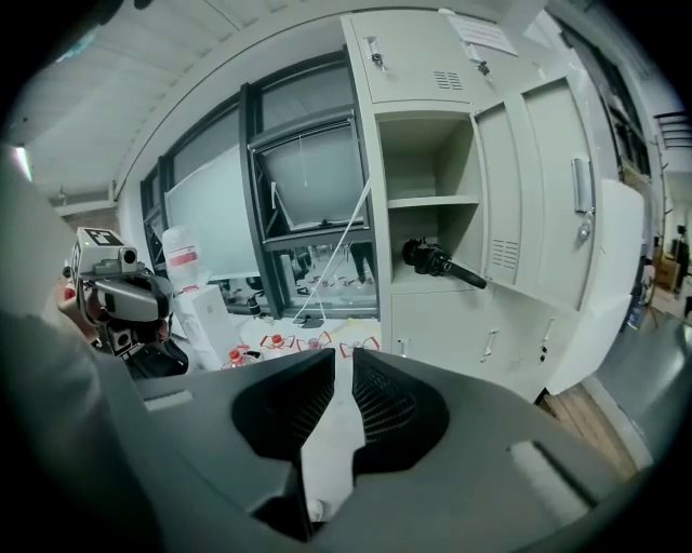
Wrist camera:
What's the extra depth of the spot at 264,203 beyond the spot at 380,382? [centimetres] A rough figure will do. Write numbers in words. One hundred eleven centimetres.
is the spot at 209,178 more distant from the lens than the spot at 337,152 Yes.
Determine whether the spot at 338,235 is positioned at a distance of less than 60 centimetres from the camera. No.
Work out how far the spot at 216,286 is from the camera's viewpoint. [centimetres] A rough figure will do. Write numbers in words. One hundred one centimetres.
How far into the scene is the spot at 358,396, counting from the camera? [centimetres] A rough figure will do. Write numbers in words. Ten centimetres.
